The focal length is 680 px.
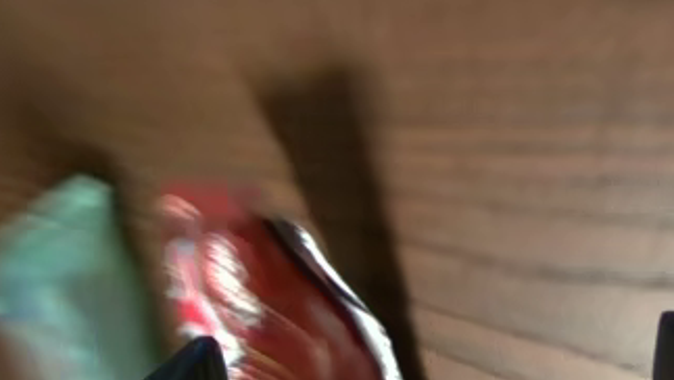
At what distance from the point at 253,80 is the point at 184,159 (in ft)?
0.174

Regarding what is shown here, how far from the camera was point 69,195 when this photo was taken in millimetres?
296

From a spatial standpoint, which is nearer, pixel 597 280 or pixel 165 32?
pixel 597 280

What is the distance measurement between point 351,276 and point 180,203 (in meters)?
0.055

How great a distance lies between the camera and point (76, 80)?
0.975 feet

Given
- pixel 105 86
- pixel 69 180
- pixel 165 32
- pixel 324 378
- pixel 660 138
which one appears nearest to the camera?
pixel 660 138

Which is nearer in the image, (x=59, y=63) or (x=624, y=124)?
(x=624, y=124)

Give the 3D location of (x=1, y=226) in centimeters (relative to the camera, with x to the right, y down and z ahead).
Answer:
(-18.1, 1.9, 39.5)

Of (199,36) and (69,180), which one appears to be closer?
(199,36)

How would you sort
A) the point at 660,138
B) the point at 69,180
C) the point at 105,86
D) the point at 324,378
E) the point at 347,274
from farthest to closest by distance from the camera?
the point at 69,180 > the point at 105,86 > the point at 347,274 > the point at 324,378 > the point at 660,138

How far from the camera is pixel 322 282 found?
19.5cm

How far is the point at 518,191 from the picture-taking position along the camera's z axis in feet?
0.534

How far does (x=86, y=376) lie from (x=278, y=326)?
13.1cm

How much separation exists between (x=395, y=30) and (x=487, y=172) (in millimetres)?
44

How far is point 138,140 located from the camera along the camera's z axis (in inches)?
10.87

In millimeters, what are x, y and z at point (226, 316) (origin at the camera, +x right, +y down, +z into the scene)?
(-27, 31, 177)

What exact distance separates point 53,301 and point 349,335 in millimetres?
136

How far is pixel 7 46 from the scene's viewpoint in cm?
33.4

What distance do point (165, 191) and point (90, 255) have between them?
4.0 cm

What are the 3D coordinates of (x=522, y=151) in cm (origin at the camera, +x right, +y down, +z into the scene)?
(4.5, -0.9, 15.9)

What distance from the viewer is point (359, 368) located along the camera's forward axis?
0.197 metres

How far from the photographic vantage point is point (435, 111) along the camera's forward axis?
0.568 ft

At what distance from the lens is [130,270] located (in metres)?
0.293
